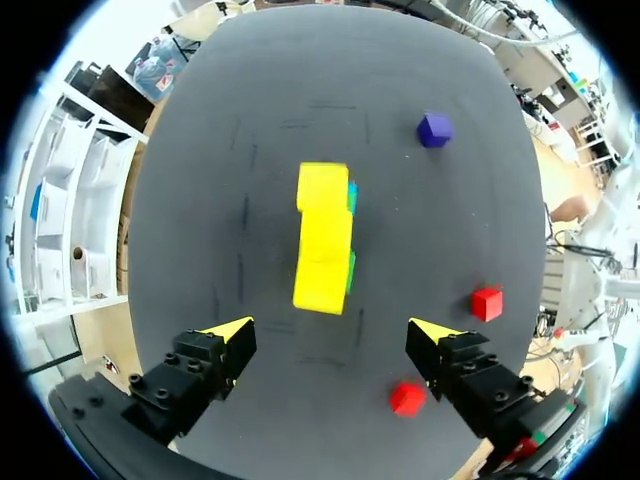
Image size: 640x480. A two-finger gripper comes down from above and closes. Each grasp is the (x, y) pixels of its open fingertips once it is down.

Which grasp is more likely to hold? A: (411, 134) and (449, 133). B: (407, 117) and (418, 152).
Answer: A

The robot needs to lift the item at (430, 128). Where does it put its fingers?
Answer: [[408, 129], [452, 139]]

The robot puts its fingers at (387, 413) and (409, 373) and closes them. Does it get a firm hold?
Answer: Yes

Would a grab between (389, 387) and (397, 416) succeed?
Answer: No

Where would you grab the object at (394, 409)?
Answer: [[382, 407], [428, 383]]

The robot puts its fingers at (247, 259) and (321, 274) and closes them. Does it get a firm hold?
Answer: No

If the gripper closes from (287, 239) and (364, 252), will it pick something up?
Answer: Yes

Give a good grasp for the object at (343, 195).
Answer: [[291, 239], [362, 240]]

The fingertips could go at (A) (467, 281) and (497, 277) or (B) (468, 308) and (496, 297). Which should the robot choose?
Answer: B

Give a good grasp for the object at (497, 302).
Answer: [[480, 281], [482, 323]]

